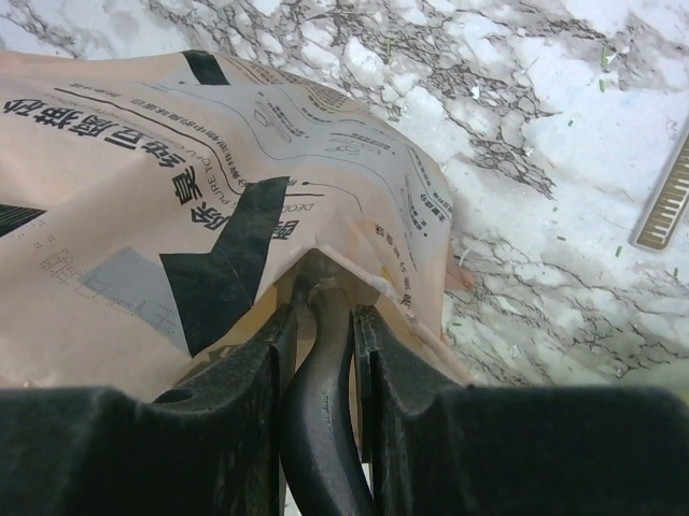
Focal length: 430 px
Answer this for the image: the point at [360, 232] closer to the camera than the point at [418, 364]? True or false? -> False.
Tell me how far into the scene the point at [201, 388] sits, measured from the camera. Answer in a sentence. -> Measured from the camera, the point at [201, 388] is 77 millimetres away.
Say the depth of the point at [331, 238]. Answer in a sentence. -> The point at [331, 238] is at a depth of 146 millimetres.
Distance of the point at [578, 267] from camera < 730 millimetres? True or false? -> True.
Please give distance of the point at [578, 267] from the point at [201, 388]. Answer in a sentence. -> The point at [578, 267] and the point at [201, 388] are 294 millimetres apart.
The point at [212, 156] — depth? Answer in a sentence. -> The point at [212, 156] is at a depth of 146 millimetres.
Any idea how far the point at [360, 232] is from the point at [618, 229]? Answer in a sentence. -> The distance separating the point at [360, 232] and the point at [618, 229] is roughly 225 millimetres.
please estimate depth for the point at [618, 229]
Answer in a sentence. -> Judging by eye, the point at [618, 229] is 290 millimetres from the camera.
